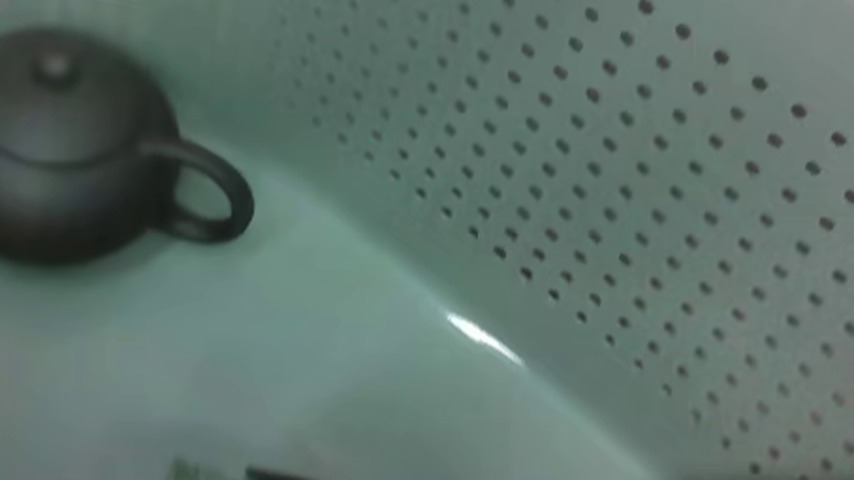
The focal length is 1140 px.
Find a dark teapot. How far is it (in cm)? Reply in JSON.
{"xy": [47, 147], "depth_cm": 32.4}
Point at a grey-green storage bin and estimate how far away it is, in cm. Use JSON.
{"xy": [537, 104], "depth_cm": 30.0}
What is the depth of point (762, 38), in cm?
25.0
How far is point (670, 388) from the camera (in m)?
0.332
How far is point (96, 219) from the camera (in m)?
0.332
